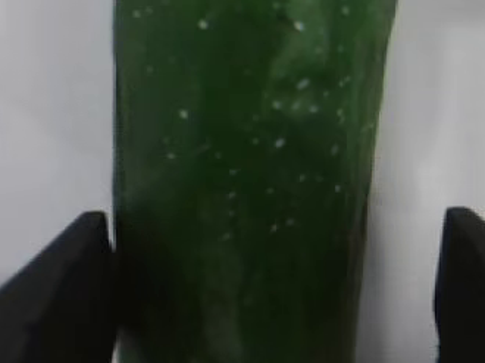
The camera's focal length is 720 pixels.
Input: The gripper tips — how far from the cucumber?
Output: 3.1 cm.
